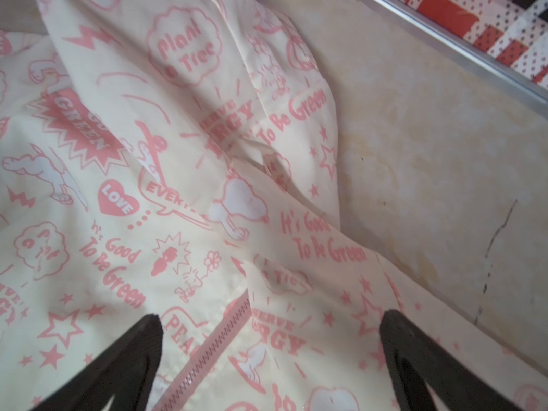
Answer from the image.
What distance is there between the spot at (165, 246) and the spot at (254, 87) (millimeters)? Return JSON.
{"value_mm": 143}
What distance is there between the zipper seen at (218, 342) and the spot at (292, 194) (millimeters)? Return JSON.
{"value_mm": 125}
What distance is there between the spot at (86, 155) and the spot at (448, 385) (millimeters)? Return JSON.
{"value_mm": 236}
What distance is there between the spot at (103, 97) and the spot at (65, 205) (millimeters)? Return JSON.
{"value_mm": 113}
Is the distance from the camera to the zipper seen at (218, 342) greater than the distance to the spot at (448, 385)? Return JSON.
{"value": true}
does the spot at (254, 87) sit closer to the lens than the spot at (165, 246) does
Return JSON.
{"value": true}
